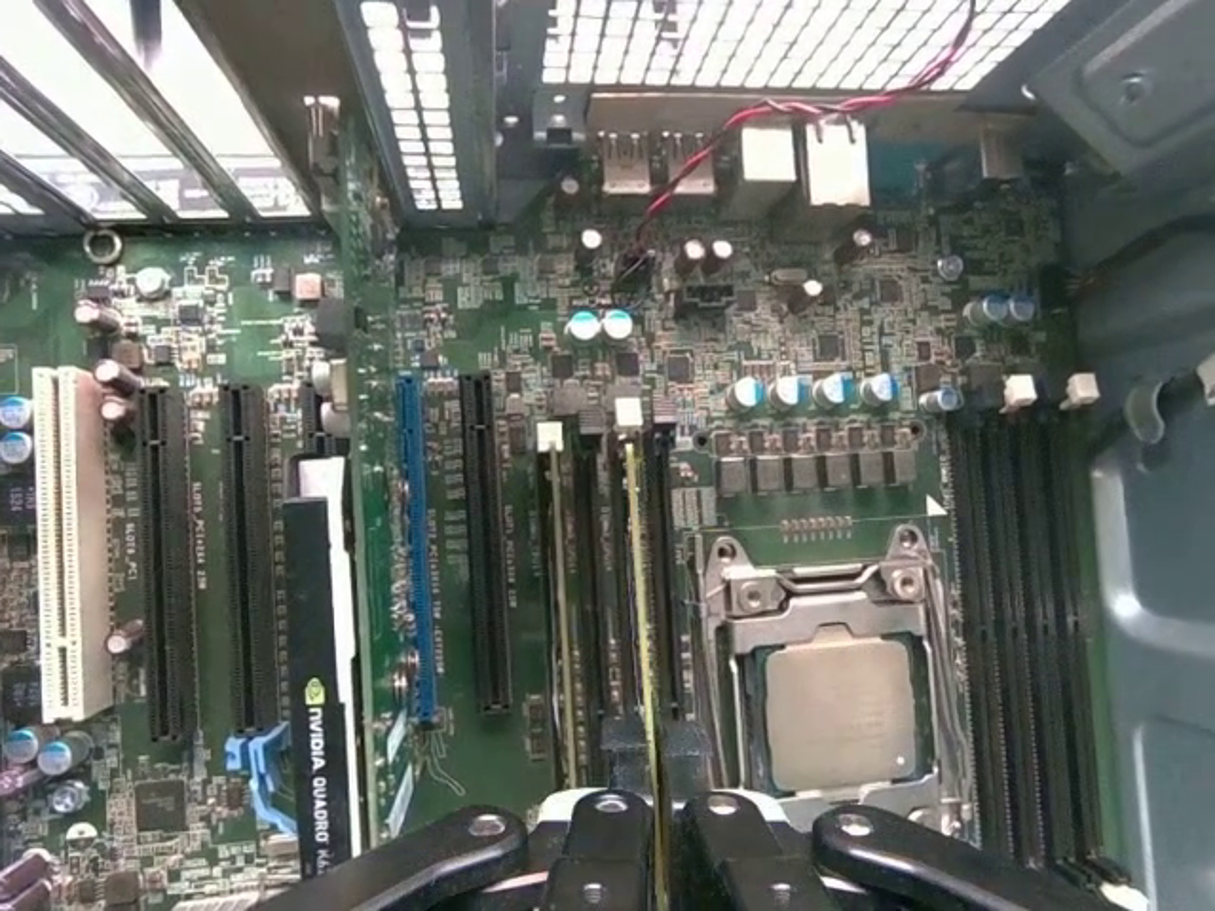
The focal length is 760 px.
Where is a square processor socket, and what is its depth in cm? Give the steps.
Position in the image: (830, 684)
Endpoints: (834, 629), (844, 784)
Size in pixels = √((844 − 834)² + (784 − 629)²) = 155 px
Actual size ≈ 4.3 cm
Distance from the camera = focal length × actual size / size in pixels = 760 × 4.3 / 155 = 21.1 cm
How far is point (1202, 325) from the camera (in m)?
0.196
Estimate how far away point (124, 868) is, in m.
0.190
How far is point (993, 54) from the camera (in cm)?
17.6
